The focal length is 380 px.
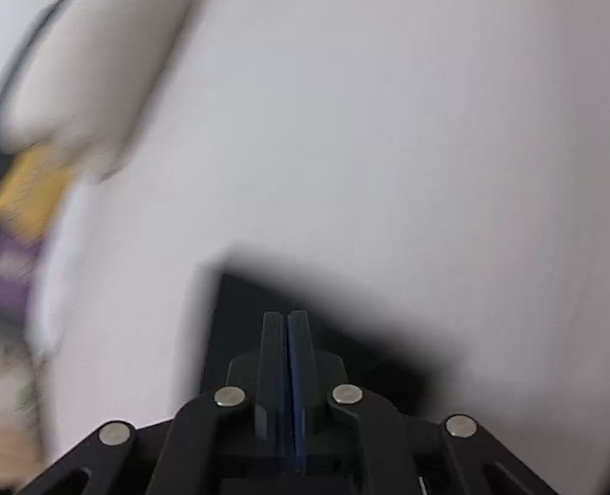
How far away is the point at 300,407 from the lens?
0.077 meters

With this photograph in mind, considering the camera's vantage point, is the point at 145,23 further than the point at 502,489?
Yes

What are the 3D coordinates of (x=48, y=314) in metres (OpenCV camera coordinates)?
(-0.992, 0.281, 1.194)

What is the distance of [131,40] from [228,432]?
81.6cm

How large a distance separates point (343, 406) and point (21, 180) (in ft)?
5.666

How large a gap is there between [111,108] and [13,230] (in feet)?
3.483

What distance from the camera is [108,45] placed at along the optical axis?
24.19 inches

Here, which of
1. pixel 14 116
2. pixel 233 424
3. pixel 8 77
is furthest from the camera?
pixel 8 77

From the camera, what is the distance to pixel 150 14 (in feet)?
2.106

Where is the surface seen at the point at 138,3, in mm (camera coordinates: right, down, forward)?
(-351, -523, 616)

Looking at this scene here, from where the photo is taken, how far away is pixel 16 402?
149.0 cm

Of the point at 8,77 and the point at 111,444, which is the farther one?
the point at 8,77

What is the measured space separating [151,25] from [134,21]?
0.039 metres

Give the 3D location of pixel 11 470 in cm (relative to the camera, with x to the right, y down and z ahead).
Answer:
(-132.7, 109.0, 109.2)

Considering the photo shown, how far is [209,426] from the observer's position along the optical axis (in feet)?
0.223

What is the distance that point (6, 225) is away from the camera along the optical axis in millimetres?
1253

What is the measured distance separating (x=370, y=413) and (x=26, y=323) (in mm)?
2019

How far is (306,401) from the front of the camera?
0.253 ft

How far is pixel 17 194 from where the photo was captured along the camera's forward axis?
1248mm

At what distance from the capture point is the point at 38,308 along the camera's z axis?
1273 mm

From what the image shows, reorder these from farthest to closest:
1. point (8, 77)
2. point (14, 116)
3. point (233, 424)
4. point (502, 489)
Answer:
point (8, 77) > point (14, 116) > point (233, 424) > point (502, 489)

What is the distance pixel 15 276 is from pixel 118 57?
121.1cm

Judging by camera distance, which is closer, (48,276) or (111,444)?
(111,444)
